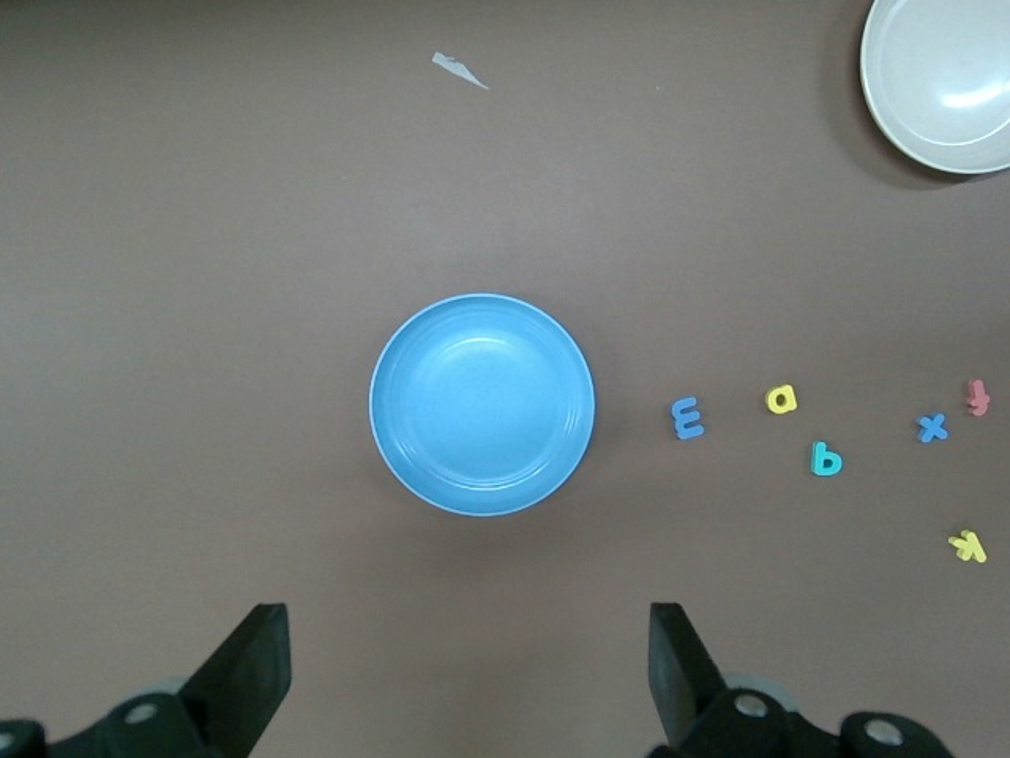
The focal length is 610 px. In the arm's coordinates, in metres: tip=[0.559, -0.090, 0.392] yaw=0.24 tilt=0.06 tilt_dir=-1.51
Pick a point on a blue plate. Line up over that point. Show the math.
Blue plate: at (482, 403)
Spot straight below the gripper: (503, 390)
Error right in the picture ~ -0.019 m
Error up in the picture ~ -0.011 m
Picture right, in the arm's axes = (cos(yaw), sin(yaw)) = (cos(0.24), sin(0.24)) = (0.971, 0.238)
Picture up, in the arm's axes = (-sin(yaw), cos(yaw)) = (-0.238, 0.971)
Move = error right * picture right + error up * picture up = -0.019 * (0.971, 0.238) + (-0.011) * (-0.238, 0.971) = (-0.016, -0.015) m
Goal = tip + move = (0.559, -0.090) + (-0.016, -0.015) = (0.543, -0.105) m
Length of the move = sqrt((-0.016)**2 + (-0.015)**2) = 0.022 m
Lined up already (within 0.02 m)? 0.022 >= 0.02, so no
